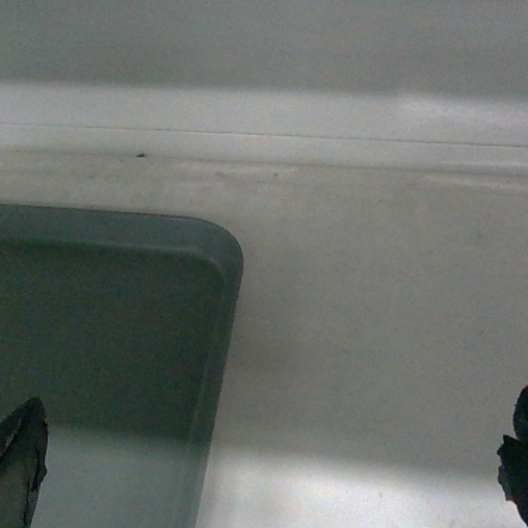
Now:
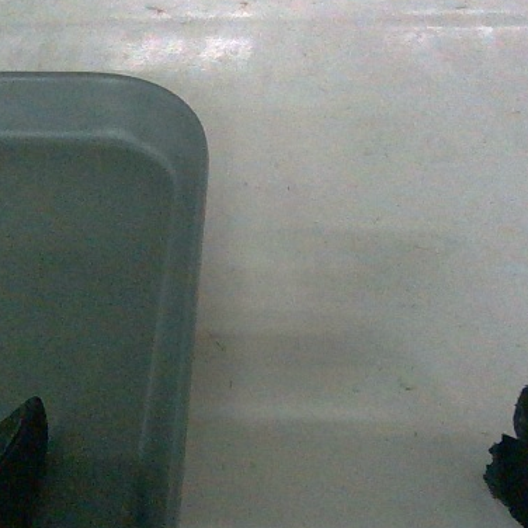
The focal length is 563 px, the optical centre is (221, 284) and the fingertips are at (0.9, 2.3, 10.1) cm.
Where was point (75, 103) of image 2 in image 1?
[172, 232]
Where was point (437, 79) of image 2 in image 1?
[385, 228]
